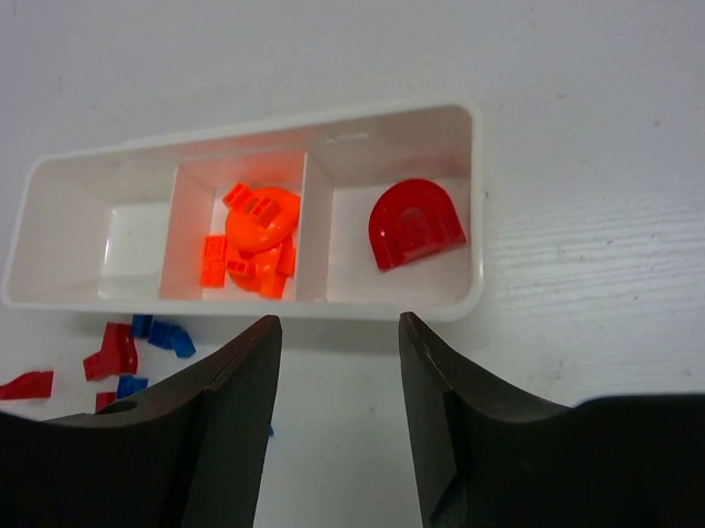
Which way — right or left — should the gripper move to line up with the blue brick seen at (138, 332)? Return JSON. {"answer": "left"}
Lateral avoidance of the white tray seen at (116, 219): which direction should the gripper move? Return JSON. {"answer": "right"}
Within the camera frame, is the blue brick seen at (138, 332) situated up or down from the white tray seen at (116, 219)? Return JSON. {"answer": "down"}
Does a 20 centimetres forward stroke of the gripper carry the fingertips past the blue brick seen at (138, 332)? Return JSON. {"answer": true}
